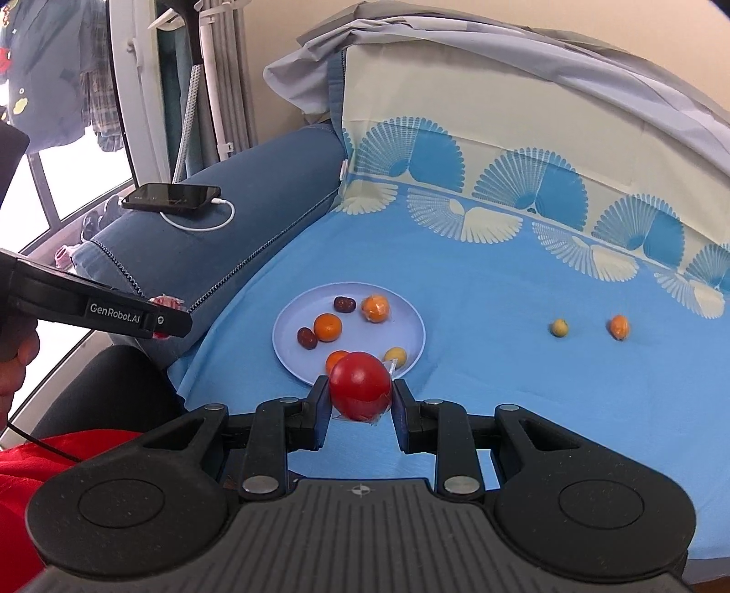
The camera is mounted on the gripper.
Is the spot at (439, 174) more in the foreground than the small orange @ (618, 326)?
no

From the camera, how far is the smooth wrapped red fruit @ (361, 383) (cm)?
The camera is 12.1 cm from the smooth wrapped red fruit @ (361, 383).

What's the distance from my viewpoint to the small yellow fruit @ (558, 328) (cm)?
I'd say 45.0 cm.

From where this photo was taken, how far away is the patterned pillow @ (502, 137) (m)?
It's 0.639 m away.

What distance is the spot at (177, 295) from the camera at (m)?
Somewhere near 0.405 m.

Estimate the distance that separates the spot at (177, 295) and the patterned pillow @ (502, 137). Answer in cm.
~69.7 cm

